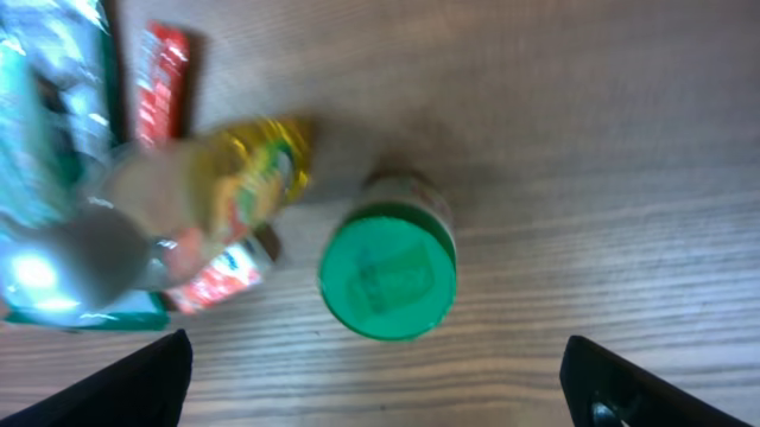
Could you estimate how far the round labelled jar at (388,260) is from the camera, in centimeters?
That's 17.4 cm.

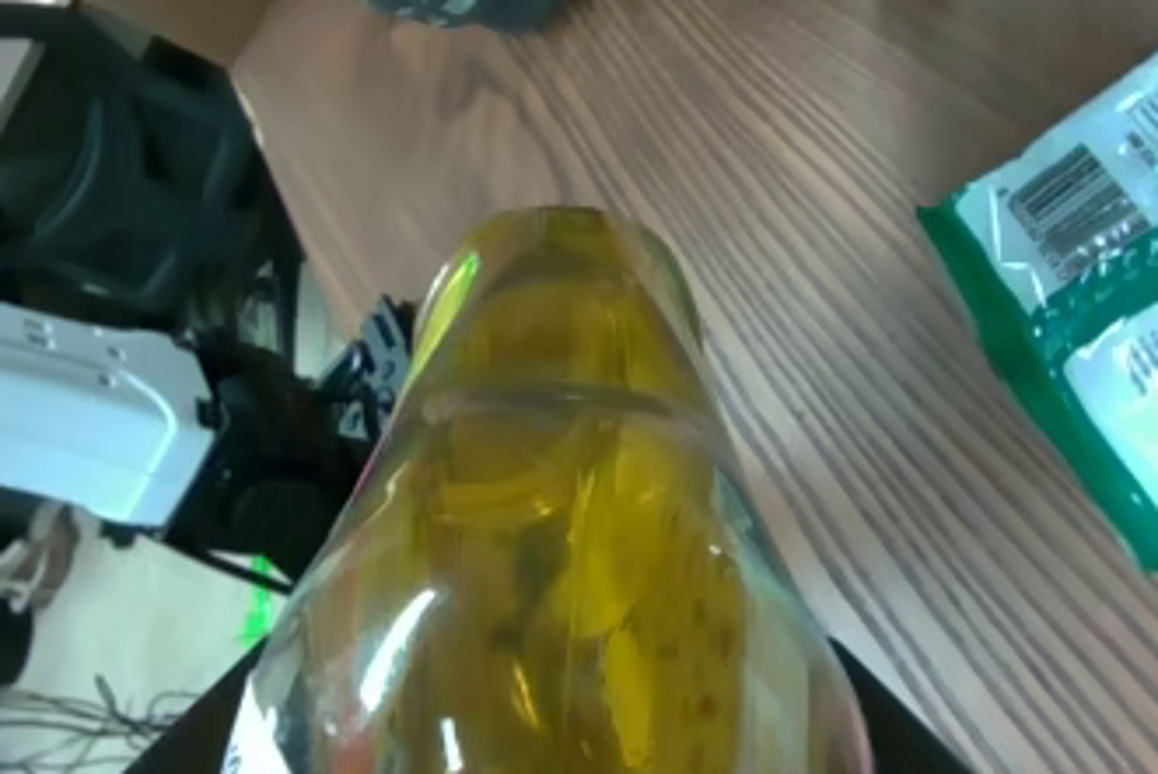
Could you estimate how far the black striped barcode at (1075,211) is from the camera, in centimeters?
That's 35.9 cm.

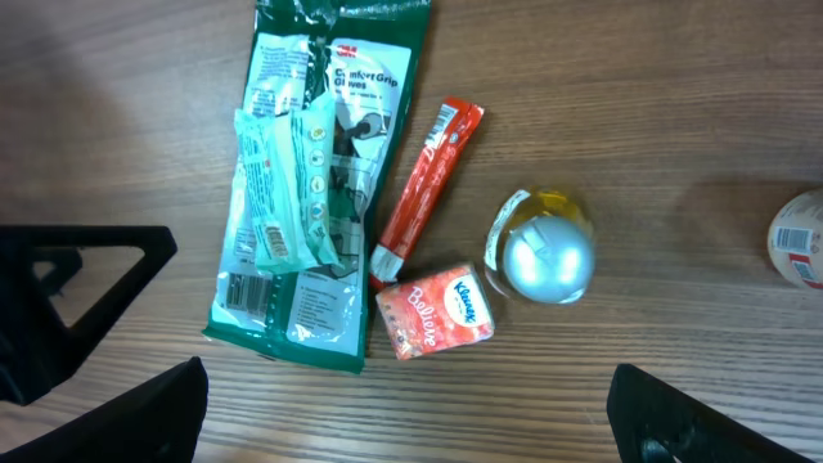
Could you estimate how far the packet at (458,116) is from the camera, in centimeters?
That's 29.9 cm.

